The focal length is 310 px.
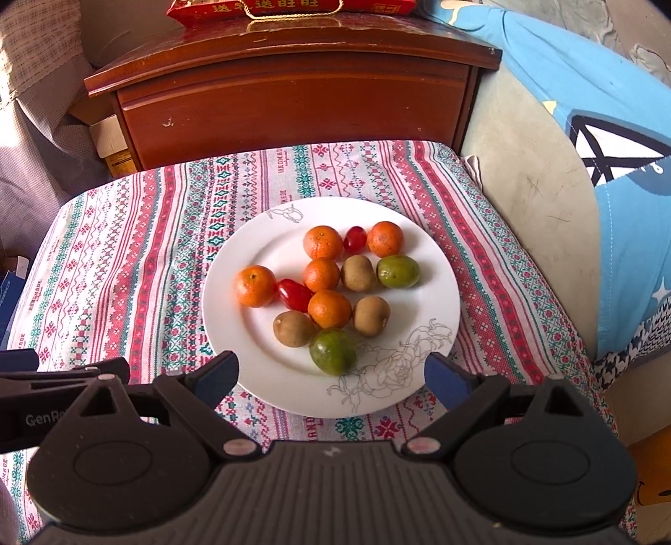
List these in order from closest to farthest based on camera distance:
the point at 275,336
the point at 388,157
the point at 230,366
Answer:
the point at 230,366
the point at 275,336
the point at 388,157

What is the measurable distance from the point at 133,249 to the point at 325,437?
0.26 m

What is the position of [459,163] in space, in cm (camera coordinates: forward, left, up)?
(37.6, -17.3, 16.0)

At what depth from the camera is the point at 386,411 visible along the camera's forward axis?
0.20m

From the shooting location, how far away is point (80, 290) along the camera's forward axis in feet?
0.82

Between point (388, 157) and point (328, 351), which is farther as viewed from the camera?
point (388, 157)

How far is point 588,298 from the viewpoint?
0.20 m

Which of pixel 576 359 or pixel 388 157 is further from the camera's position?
pixel 388 157

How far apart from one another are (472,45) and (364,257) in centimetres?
28.1

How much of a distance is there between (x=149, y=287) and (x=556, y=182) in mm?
390

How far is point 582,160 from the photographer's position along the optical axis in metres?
0.18

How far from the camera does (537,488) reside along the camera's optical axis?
0.04 metres

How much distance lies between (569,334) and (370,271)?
0.19 meters

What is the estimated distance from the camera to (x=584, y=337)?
209 millimetres

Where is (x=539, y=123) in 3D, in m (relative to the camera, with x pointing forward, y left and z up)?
(0.229, -0.206, 0.157)

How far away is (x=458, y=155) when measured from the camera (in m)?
0.40

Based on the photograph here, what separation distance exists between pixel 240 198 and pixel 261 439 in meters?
0.24

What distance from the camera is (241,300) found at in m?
0.23

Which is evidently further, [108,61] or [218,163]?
[108,61]

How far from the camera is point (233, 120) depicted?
323mm

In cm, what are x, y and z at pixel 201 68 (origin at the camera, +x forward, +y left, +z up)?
(26.0, 14.0, 23.2)

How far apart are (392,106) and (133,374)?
39.0cm

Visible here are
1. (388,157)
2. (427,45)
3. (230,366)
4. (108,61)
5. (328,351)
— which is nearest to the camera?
(230,366)
